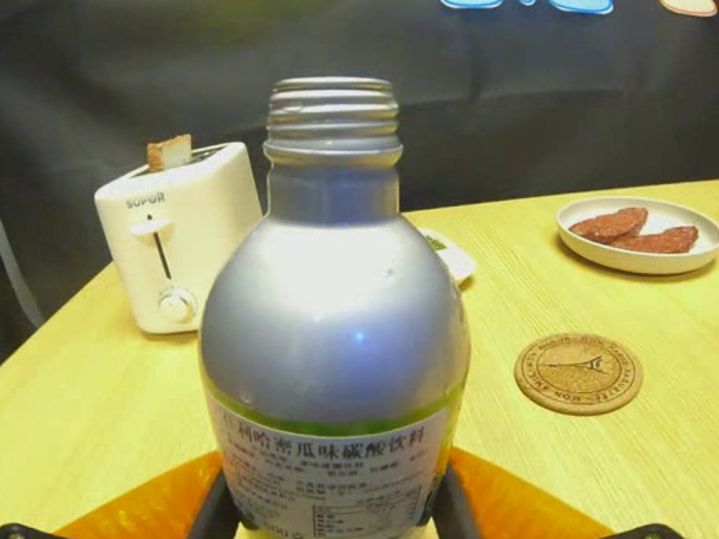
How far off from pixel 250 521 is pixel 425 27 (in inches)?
28.66

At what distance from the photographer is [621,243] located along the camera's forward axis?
42.7 cm

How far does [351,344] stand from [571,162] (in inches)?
30.65

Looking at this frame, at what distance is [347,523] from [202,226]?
0.943ft

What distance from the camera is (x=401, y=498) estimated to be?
99 mm

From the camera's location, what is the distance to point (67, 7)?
1.658 feet

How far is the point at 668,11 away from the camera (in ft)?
1.98

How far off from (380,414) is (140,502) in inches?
2.97

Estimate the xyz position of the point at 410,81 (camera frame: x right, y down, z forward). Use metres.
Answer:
(0.081, -0.331, 0.640)

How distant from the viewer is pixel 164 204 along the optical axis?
0.32 m

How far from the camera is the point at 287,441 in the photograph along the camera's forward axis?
86 mm

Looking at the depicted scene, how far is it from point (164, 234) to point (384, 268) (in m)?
0.28

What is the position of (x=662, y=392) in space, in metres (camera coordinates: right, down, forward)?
(0.195, 0.089, 0.234)

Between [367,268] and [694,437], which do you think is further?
[694,437]

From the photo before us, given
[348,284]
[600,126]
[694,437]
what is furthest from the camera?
[600,126]

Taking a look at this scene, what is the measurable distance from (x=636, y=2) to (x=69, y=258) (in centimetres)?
119.2

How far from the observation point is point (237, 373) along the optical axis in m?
0.09

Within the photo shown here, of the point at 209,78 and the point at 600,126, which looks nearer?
the point at 209,78

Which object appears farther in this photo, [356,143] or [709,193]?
[709,193]

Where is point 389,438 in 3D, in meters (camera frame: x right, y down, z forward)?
(0.007, 0.040, 0.088)

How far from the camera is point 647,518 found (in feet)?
0.50

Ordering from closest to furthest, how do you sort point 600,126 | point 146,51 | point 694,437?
point 694,437
point 146,51
point 600,126

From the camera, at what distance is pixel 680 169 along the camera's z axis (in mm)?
745
